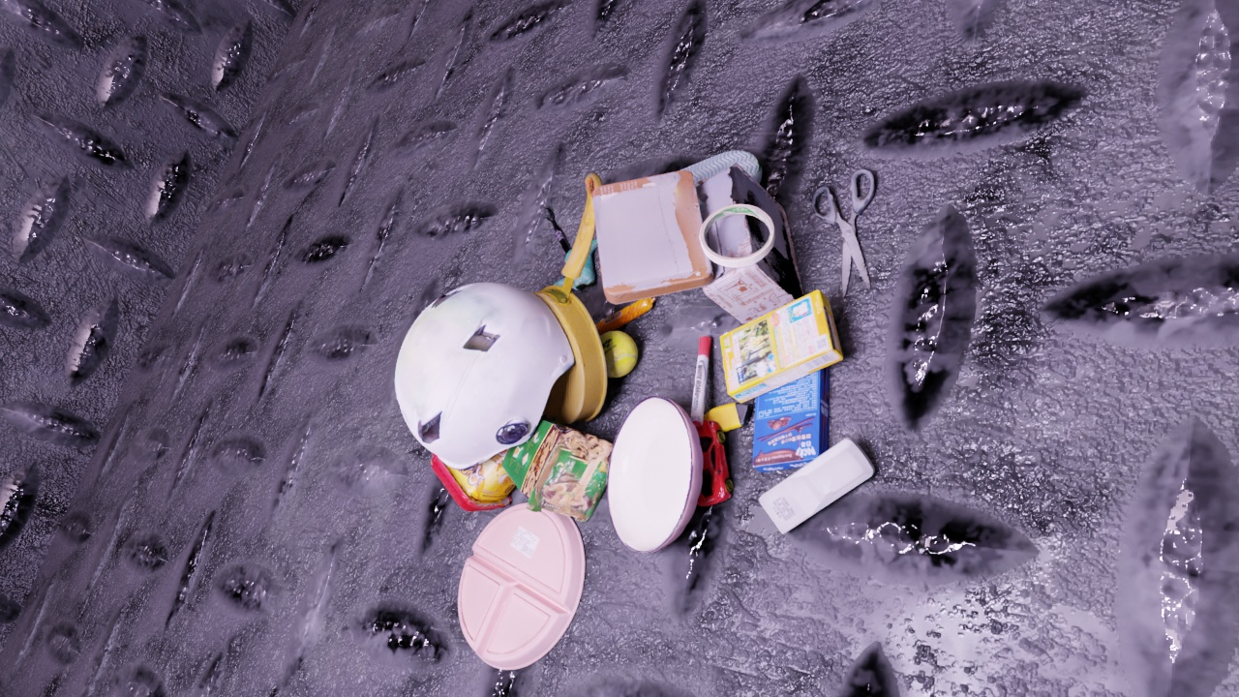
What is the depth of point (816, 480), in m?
0.952
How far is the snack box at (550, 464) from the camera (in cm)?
118.1
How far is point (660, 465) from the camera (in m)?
1.069
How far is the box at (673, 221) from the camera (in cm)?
110.0
